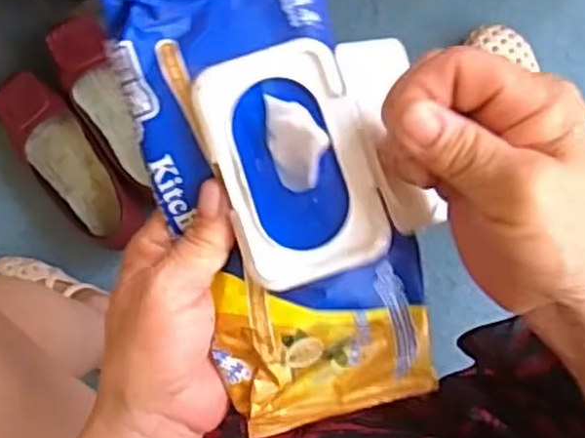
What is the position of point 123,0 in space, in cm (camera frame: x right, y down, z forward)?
(-7.3, -9.4, 31.7)

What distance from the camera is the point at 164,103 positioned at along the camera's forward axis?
321 mm

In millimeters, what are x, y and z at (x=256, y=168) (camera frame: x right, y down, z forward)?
(-15, -21, 314)

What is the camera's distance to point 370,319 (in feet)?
1.08

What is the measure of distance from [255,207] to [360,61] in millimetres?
86

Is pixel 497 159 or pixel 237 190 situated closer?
pixel 497 159

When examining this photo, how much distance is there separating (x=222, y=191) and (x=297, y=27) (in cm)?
7.9

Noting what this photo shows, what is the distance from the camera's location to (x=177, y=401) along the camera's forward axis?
31.7 centimetres

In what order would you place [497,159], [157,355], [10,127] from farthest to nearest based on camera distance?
[10,127] > [157,355] > [497,159]

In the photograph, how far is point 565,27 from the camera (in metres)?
0.89

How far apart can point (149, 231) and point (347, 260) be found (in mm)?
92

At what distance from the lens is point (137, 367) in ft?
1.01

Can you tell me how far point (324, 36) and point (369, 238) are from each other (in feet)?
0.30

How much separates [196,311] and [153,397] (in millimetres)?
38

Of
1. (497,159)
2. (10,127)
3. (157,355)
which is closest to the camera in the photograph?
(497,159)

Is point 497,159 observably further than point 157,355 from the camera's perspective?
No

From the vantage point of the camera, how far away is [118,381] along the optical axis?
1.025 ft

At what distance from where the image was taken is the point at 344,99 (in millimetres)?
321

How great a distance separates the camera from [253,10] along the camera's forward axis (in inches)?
12.84

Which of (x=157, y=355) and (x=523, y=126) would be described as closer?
(x=523, y=126)

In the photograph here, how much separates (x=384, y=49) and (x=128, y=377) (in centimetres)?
18.6

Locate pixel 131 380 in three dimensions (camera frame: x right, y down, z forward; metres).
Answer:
(-0.066, 0.066, 0.307)

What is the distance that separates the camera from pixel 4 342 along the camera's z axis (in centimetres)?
45.2
